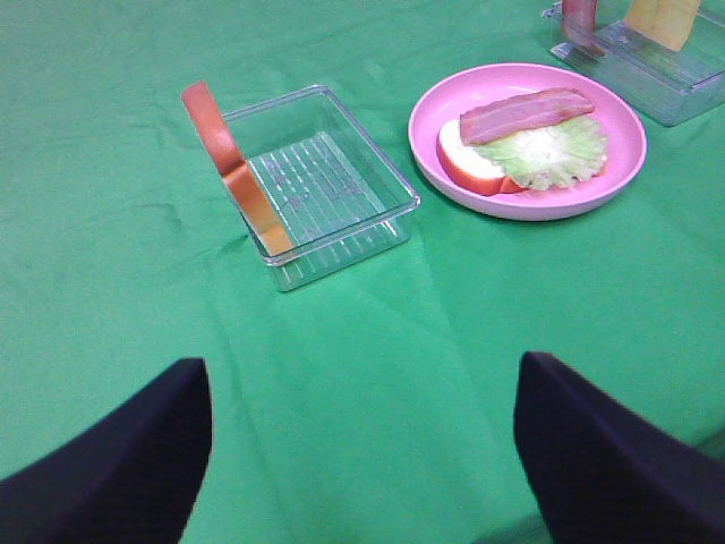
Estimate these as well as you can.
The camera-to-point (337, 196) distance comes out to 0.512 m.
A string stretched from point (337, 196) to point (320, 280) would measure 0.096 m.
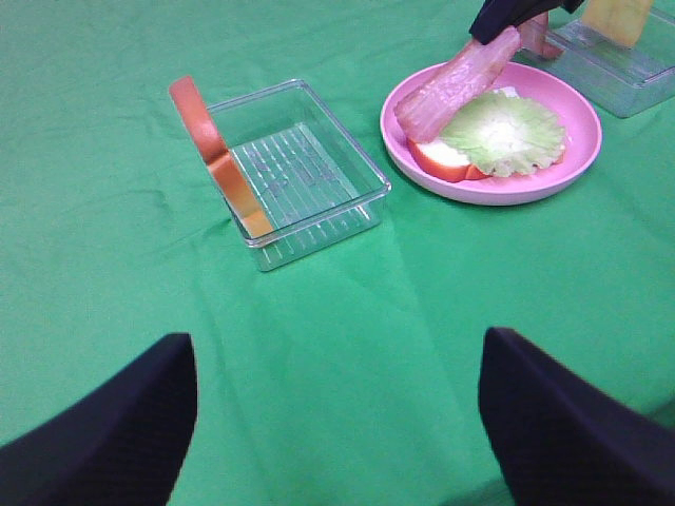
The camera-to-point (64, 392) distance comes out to 0.383 m.
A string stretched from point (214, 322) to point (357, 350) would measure 0.116 m.
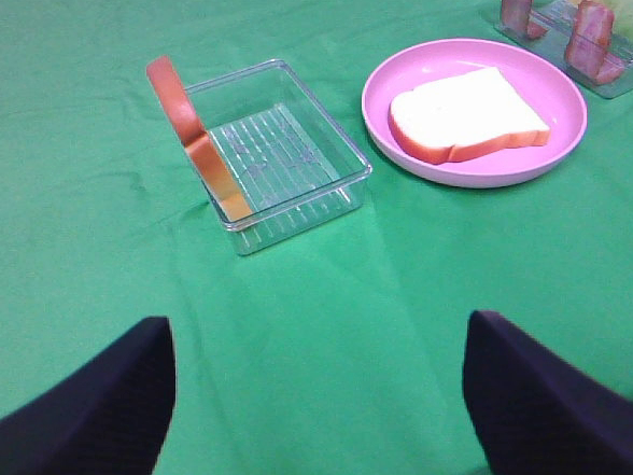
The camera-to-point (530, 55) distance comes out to 0.548 m.
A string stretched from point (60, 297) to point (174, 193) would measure 0.132 m.
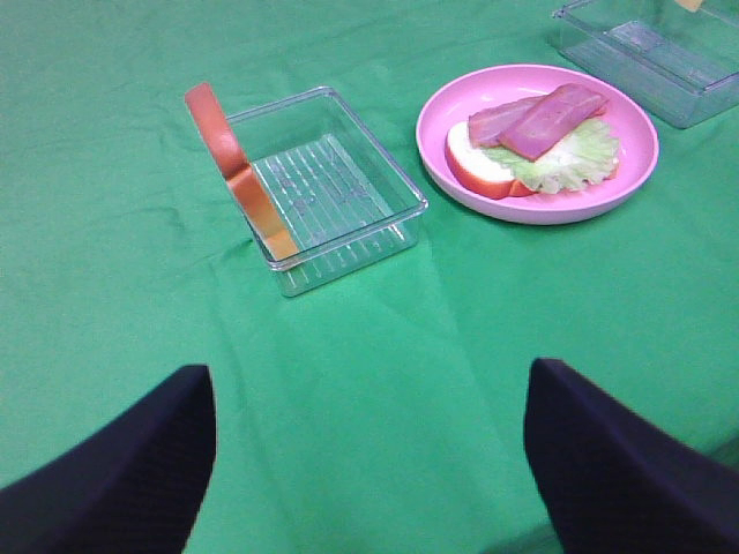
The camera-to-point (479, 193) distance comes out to 0.498 m.
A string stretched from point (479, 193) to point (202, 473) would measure 0.418 m.
